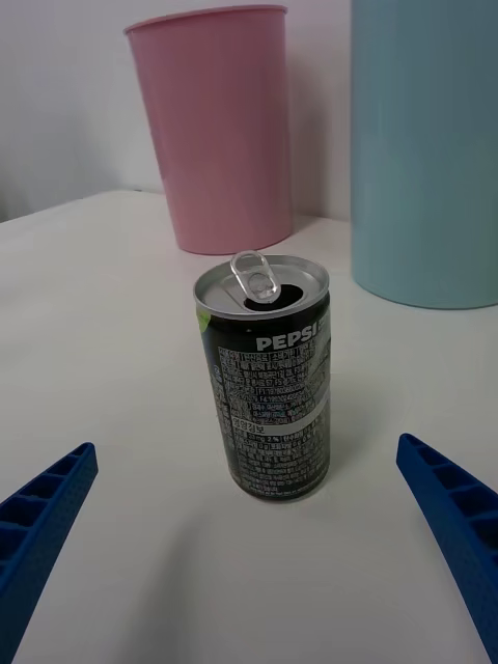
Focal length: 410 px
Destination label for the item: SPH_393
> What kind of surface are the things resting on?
They are resting on a plain, smooth white surface.
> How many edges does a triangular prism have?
A triangular prism has nine edges.
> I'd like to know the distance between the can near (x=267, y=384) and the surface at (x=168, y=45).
35.7 centimeters
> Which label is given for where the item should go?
SPH_393
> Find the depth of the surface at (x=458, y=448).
20.5 centimeters
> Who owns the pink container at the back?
Can't tell from the photo.
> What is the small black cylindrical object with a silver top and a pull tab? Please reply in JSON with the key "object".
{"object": "drink can"}
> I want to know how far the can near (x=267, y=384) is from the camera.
15.1 centimeters
